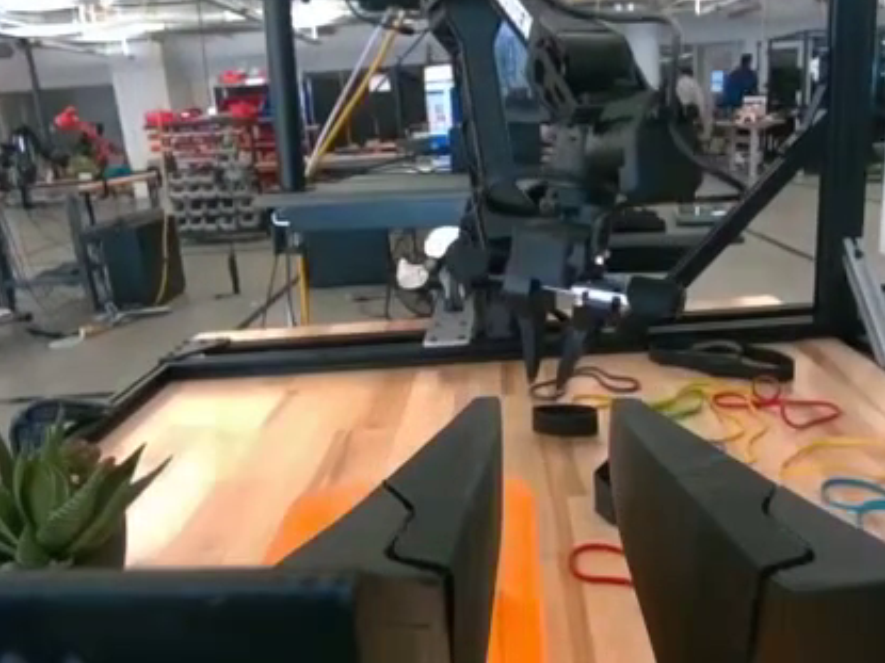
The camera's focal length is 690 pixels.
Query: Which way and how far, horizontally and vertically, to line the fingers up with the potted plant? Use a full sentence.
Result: Centering the claw on the potted plant means moving it 23 cm left and 15 cm down.
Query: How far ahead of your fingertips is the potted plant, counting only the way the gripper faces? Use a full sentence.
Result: Ignoring sideways offset, the potted plant is ahead of the fingertips along the tool axis by 17 cm.
